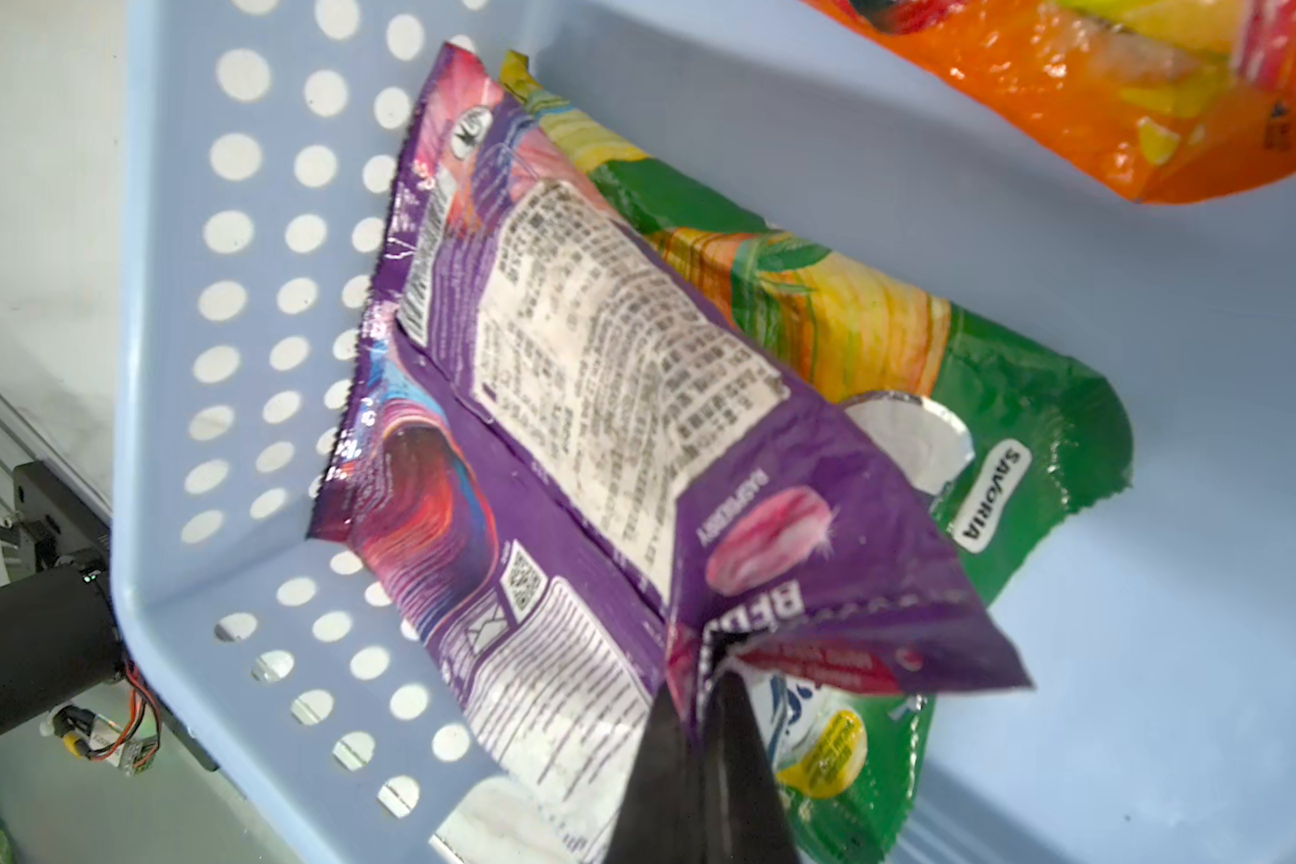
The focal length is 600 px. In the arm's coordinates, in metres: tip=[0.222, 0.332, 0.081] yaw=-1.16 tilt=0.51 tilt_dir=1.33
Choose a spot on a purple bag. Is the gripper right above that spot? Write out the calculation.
Purple bag: pixel (572, 407)
Going straight down, the gripper lands at: (805, 541)
Gap right in the image ≈ -0.031 m
Gap up in the image ≈ 0.041 m
Image right, in the arm's axes = (cos(yaw), sin(yaw)) = (cos(-1.16), sin(-1.16)) = (0.399, -0.917)
Image up, in the arm's axes = (-sin(yaw), cos(yaw)) = (0.917, 0.399)
Move = gap right * image right + gap up * image up = -0.031 * (0.399, -0.917) + 0.041 * (0.917, 0.399) = (0.025, 0.045) m
Goal = tip + move = (0.222, 0.332) + (0.025, 0.045) = (0.247, 0.377) m
Distance to move = sqrt(0.025^2 + 0.045^2) = 0.051 m
Lined up (within 0.02 m)? 0.051 >= 0.02, so no
